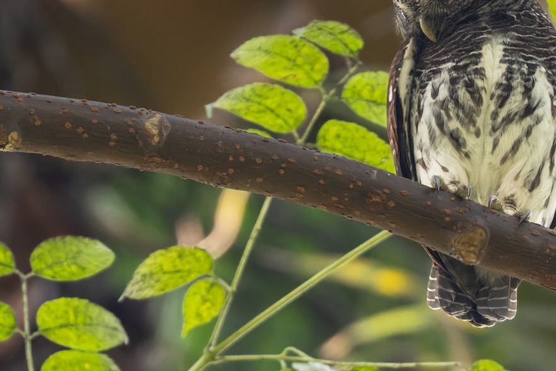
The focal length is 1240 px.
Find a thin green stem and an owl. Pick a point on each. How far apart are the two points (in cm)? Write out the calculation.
Thin green stem: at (299, 290), depth ≈ 53.6 cm
Owl: at (484, 107), depth ≈ 68.4 cm
Gap across the image ≈ 12.5 cm
Depth gap = 68.4 − 53.6 = 14.8 cm
Distance = √(gap across the image² + depth gap²) = √(12.5² + 14.8²) = 19.4 cm
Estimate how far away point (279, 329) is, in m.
0.98
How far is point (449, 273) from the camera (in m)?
0.69
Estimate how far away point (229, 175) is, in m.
0.50
